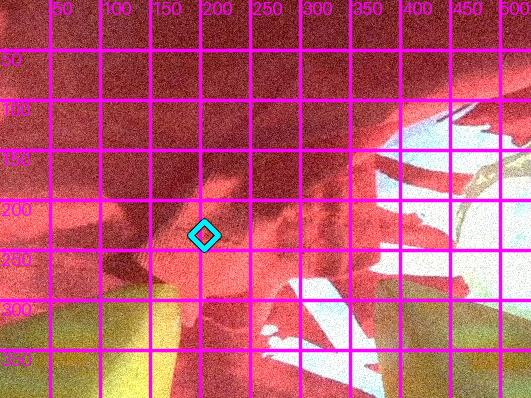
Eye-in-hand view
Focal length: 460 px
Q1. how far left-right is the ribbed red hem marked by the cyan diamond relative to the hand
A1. 14 millimetres to the left

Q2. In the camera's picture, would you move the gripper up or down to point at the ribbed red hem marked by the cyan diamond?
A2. Up

